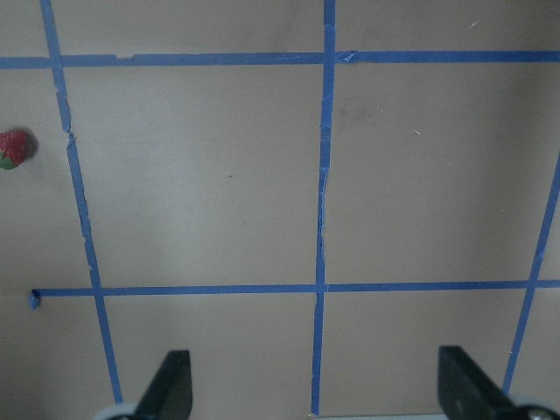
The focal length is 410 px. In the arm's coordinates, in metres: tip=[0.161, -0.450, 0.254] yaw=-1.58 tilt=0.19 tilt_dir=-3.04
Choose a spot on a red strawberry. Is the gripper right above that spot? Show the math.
Red strawberry: at (12, 140)
Going straight down, the gripper lands at: (289, 193)
Offset right in the picture ≈ -0.251 m
Offset up in the picture ≈ 0.063 m
Picture right, in the arm's axes = (cos(yaw), sin(yaw)) = (cos(-1.58), sin(-1.58)) = (-0.009, -1.000)
Picture up, in the arm's axes = (-sin(yaw), cos(yaw)) = (1.000, -0.009)
Move = offset right * picture right + offset up * picture up = -0.251 * (-0.009, -1.000) + 0.063 * (1.000, -0.009) = (0.065, 0.250) m
Goal = tip + move = (0.161, -0.450) + (0.065, 0.250) = (0.226, -0.200) m
Distance to move = sqrt(0.065^2 + 0.250^2) = 0.258 m
Lined up (within 0.02 m)? 0.258 >= 0.02, so no
